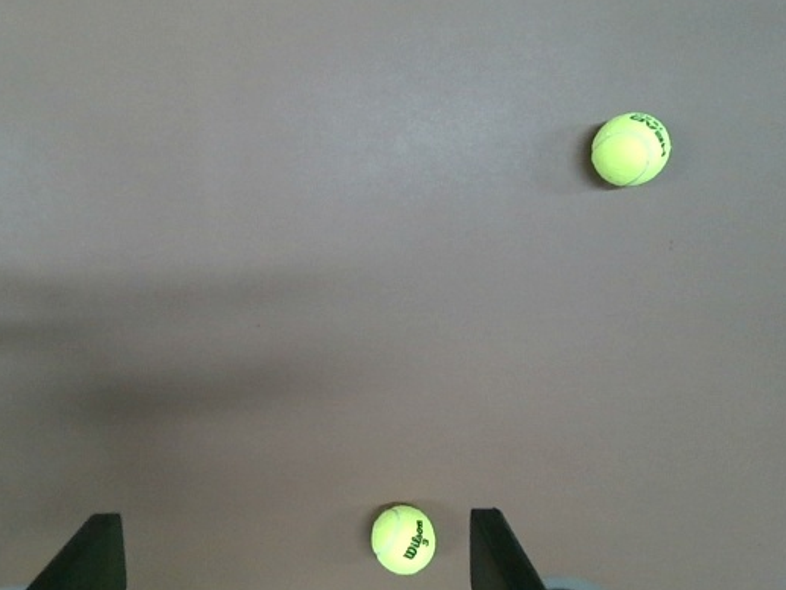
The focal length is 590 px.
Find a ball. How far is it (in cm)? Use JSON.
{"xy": [631, 143], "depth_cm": 52.5}
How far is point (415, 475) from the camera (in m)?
0.654
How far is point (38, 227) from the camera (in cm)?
60.7
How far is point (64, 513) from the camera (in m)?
0.672
